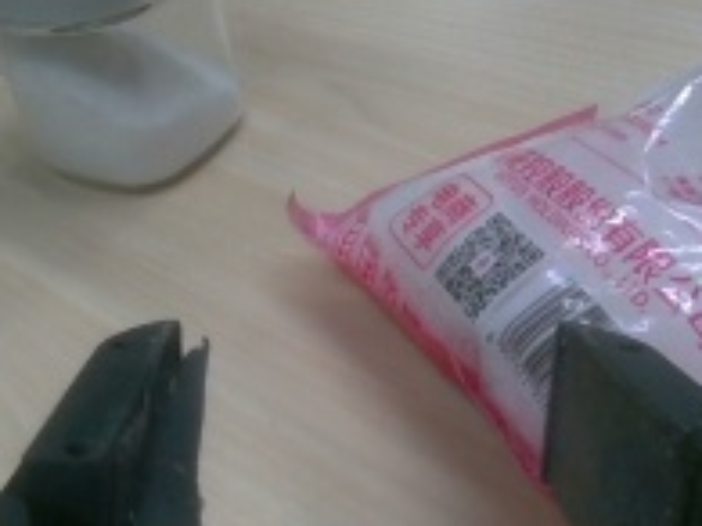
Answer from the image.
Say which is more distant from the camera: the surface at x=610, y=376 or the surface at x=383, y=333.
the surface at x=383, y=333
Which of the surface at x=286, y=509 or the surface at x=145, y=228 is the shorter distance from the camera?
the surface at x=286, y=509
what depth is the surface at x=41, y=145 at
I need it in centimetres.
~30.1 cm
Could you estimate how far the surface at x=95, y=513 is from the camera, in centimetres?
~6.6 cm
